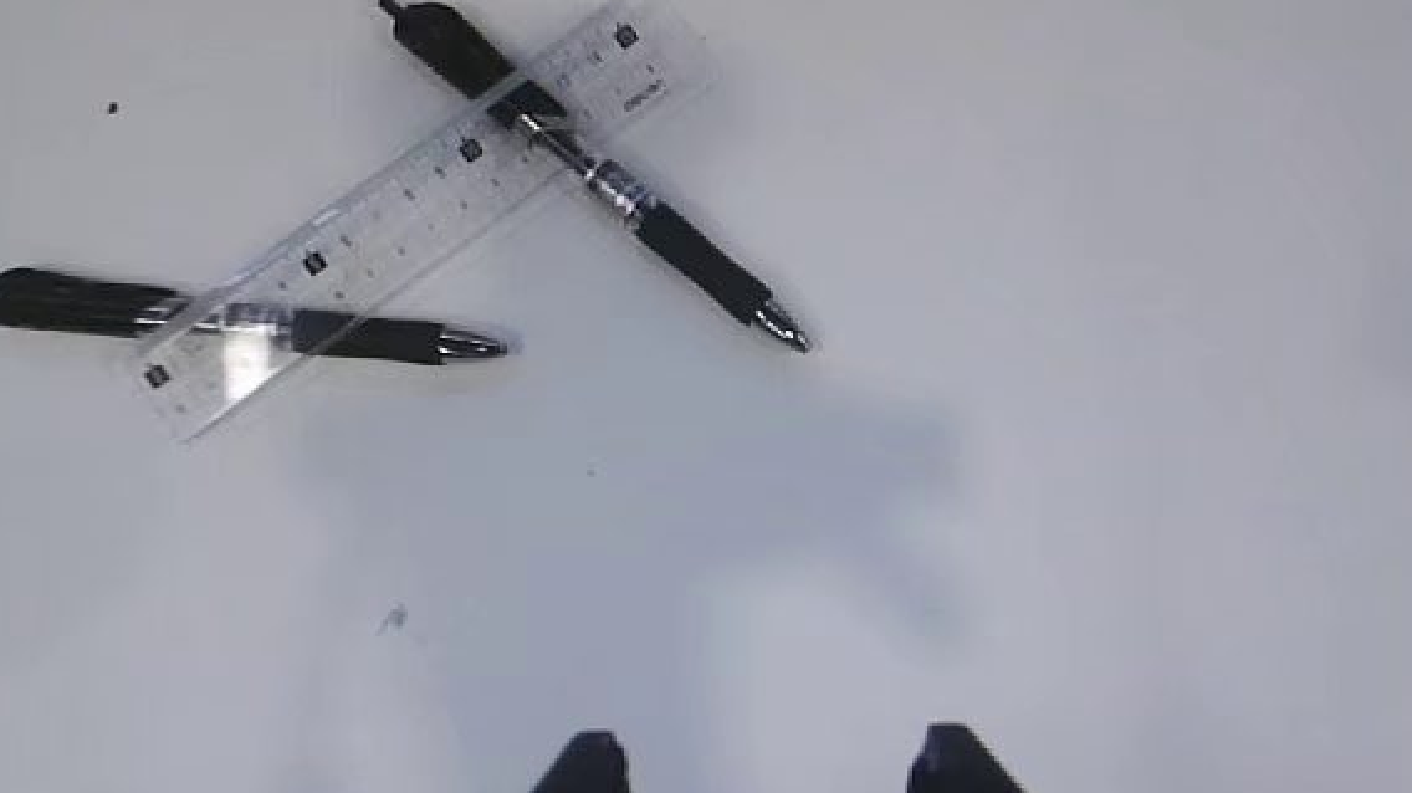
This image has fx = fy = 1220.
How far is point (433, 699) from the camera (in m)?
0.320
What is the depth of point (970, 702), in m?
0.313
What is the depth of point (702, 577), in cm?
31.8
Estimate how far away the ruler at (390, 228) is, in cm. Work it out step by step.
Actual span ~ 17.0 cm
Edges: (148, 397), (685, 24)
Apparent span = sqrt((685 - 148)**2 + (397 - 24)**2) = 654 px
Depth = focal length * actual span / apparent span = 1220 * 17.0 / 654 = 31.7 cm
